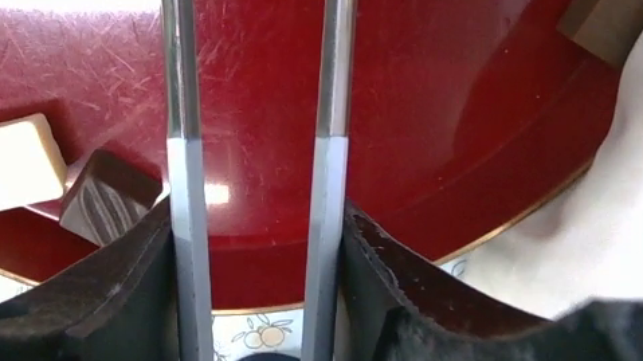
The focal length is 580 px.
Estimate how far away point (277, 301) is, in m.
0.194
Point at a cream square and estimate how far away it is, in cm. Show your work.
Pixel: (7, 152)
Edges: (1, 124), (21, 206)
Apparent size = √((21 - 1)² + (206 - 124)²) = 84 px
True size ≈ 2.7 cm
Depth = focal length × true size / apparent size = 580 × 2.7 / 84 = 18.6 cm
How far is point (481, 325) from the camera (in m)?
0.068
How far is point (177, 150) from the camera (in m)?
0.108
